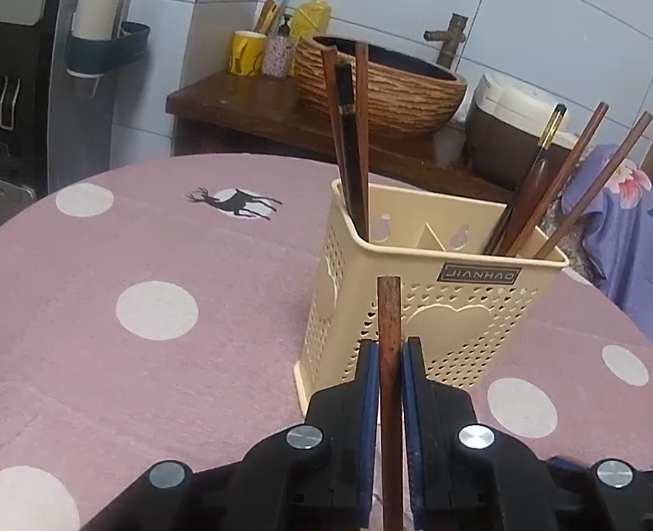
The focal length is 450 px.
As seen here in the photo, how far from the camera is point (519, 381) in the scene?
376mm

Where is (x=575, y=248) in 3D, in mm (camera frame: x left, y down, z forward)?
(-516, -31, 821)

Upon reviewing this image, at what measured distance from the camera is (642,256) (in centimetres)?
76.0

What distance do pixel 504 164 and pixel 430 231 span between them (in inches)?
22.38

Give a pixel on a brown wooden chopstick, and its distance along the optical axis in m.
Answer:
[388, 311], 0.133 m

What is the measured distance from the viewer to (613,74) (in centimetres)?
102.2

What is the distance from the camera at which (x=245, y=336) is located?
13.99 inches

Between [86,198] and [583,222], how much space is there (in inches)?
34.27

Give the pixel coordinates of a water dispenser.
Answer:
(6, 79)

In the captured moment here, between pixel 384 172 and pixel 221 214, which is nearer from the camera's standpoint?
pixel 221 214

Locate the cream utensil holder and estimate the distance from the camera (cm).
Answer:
(462,325), 25.9 cm

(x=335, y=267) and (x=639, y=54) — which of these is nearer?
(x=335, y=267)

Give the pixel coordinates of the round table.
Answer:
(100, 405)

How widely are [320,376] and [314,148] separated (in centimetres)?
60.8

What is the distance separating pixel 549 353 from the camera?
1.377 feet

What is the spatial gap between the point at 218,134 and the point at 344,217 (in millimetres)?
714

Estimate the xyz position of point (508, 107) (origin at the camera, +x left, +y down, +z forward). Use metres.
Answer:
(-0.322, -0.284, 0.714)

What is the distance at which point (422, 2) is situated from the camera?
40.41 inches

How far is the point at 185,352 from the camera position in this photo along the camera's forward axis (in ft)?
1.069

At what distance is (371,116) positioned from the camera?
81.6 centimetres

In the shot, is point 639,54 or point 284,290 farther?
point 639,54
